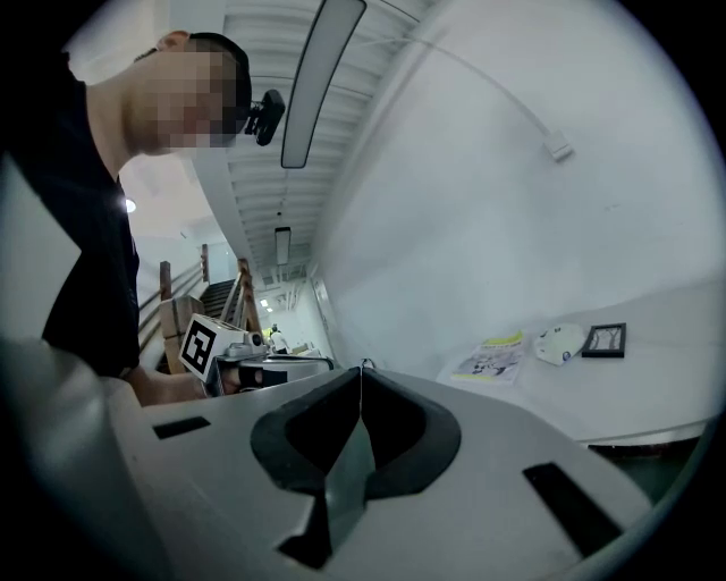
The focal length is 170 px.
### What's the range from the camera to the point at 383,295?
156.2 centimetres

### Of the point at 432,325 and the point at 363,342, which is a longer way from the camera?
the point at 363,342

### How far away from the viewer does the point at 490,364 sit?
42.1 centimetres

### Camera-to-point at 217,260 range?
458.3 centimetres

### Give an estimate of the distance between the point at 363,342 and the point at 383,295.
98.8 centimetres

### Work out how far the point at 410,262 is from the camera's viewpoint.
116.5 centimetres

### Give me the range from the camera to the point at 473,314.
80.4 centimetres

